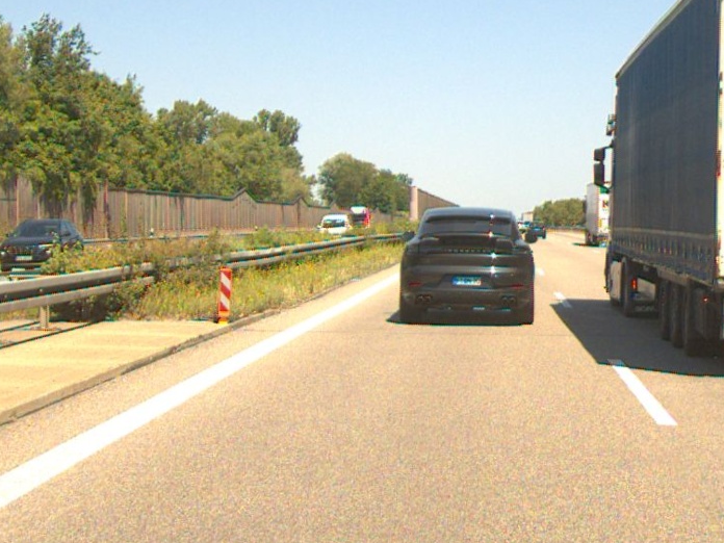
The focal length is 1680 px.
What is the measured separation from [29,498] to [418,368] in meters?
7.93

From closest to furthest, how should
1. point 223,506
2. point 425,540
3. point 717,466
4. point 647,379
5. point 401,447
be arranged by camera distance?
point 425,540 < point 223,506 < point 717,466 < point 401,447 < point 647,379

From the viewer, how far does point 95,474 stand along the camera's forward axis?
9881 mm

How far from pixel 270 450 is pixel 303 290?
2067 cm

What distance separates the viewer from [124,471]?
394 inches

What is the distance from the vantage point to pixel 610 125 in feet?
98.0

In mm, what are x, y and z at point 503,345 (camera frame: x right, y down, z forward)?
(1690, 839, 19987)

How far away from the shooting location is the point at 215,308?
22.9 meters

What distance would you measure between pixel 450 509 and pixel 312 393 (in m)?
5.60

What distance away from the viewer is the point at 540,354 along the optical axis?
18.6m

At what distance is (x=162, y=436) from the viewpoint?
11.5 meters

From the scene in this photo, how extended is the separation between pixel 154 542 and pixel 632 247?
62.8ft

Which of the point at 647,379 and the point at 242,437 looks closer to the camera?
the point at 242,437

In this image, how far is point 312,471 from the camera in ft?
32.7

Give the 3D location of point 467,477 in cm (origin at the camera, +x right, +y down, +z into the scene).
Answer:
(62, 115, 984)

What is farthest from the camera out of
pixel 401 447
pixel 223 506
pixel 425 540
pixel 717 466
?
pixel 401 447

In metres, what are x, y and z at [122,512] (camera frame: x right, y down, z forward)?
(-1.23, 1.18, 8.83)

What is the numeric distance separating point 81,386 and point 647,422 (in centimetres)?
489

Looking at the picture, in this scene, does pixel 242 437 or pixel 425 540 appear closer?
pixel 425 540

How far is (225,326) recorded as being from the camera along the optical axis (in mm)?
22180

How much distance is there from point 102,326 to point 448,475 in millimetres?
11617

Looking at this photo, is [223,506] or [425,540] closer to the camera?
[425,540]

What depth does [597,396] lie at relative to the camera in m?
14.3
